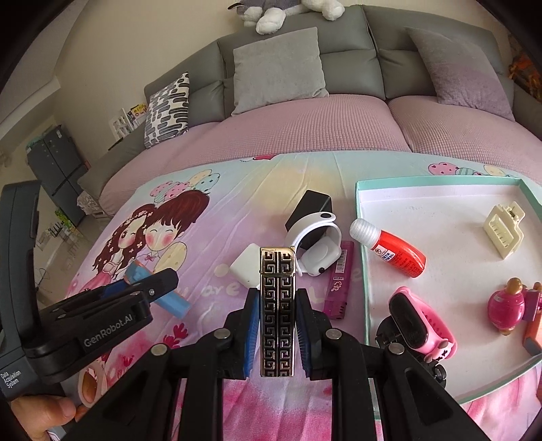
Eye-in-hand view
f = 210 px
Comparing how far the spot at pixel (x=227, y=392) and the spot at pixel (x=188, y=270) are from the camera, the farther is the spot at pixel (x=188, y=270).
The spot at pixel (x=343, y=350) is at a depth of 6.7cm.
Comparing how far the spot at pixel (x=182, y=306) and the spot at pixel (x=110, y=333) are from the camera, the farther is the spot at pixel (x=182, y=306).
